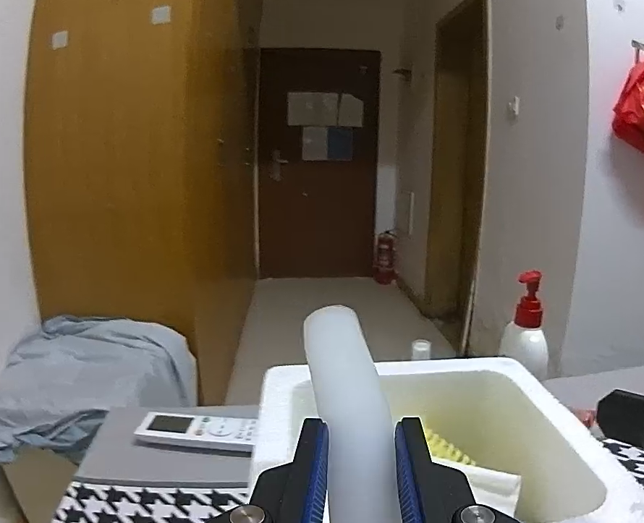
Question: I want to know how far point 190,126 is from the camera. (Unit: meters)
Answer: 1.34

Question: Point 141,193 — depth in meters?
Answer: 1.30

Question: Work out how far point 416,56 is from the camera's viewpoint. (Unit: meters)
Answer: 3.15

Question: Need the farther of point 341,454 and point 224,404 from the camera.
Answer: point 224,404

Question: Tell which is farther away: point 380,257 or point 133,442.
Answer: point 380,257

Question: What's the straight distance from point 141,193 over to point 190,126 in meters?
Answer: 0.26

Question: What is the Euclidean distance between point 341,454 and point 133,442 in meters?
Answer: 0.42

